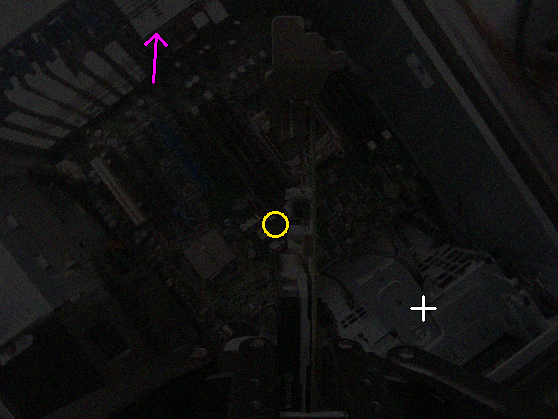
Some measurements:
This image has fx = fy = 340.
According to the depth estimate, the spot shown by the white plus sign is twelve inches from the camera.
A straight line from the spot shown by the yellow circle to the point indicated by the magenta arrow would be nine inches long.
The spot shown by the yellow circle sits fifteen inches from the camera.
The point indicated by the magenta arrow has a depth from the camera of fourteen inches.
